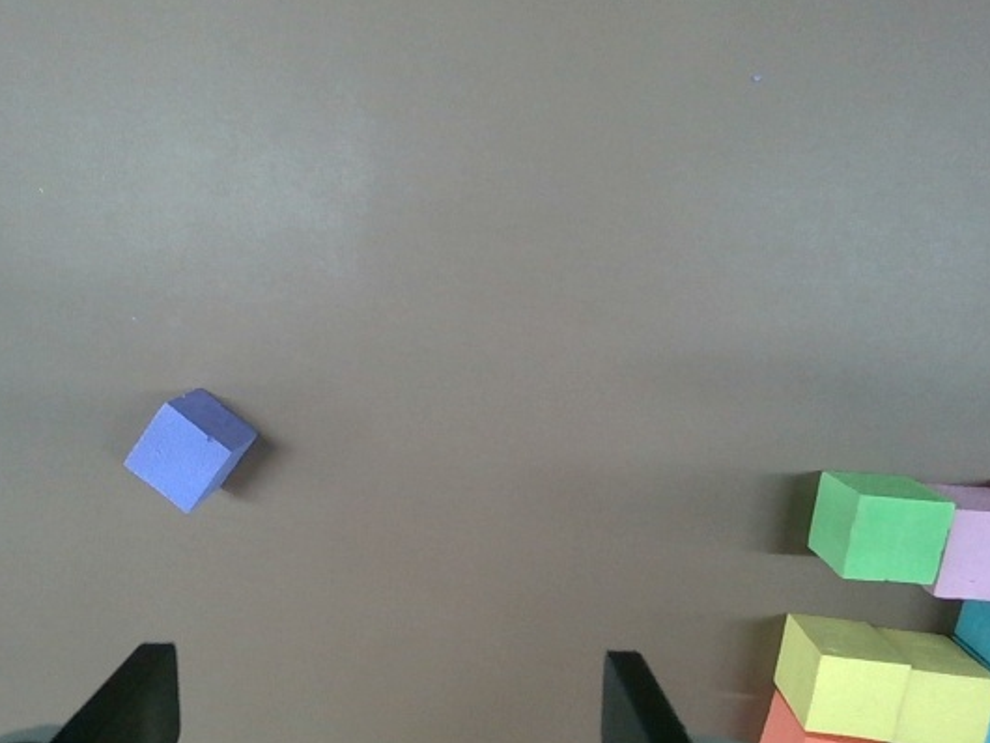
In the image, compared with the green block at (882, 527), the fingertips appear lower.
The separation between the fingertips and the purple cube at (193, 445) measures 15in.
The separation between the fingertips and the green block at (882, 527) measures 17in.
